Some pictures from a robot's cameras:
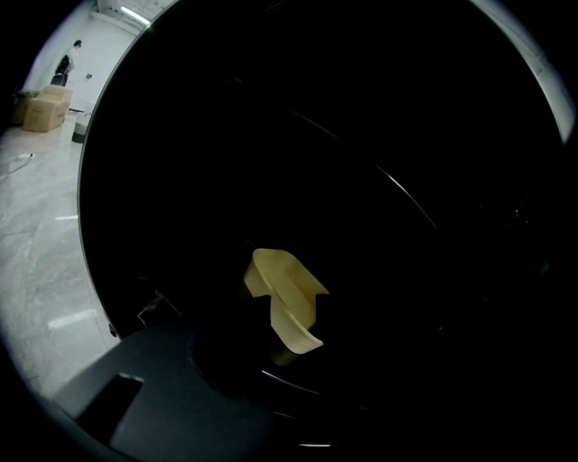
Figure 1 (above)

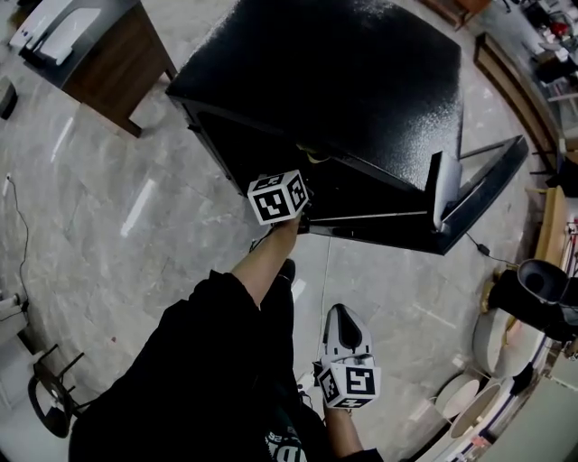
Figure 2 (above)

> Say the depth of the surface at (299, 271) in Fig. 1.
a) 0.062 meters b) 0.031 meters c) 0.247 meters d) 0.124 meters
c
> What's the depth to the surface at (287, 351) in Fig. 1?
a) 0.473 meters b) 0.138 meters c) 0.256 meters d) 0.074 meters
b
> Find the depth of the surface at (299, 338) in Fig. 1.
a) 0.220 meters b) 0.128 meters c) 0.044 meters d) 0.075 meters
b
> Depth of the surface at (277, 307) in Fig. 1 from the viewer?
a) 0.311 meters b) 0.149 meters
b
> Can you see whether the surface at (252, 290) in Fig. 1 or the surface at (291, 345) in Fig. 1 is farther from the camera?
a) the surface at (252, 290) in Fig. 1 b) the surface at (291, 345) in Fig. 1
a
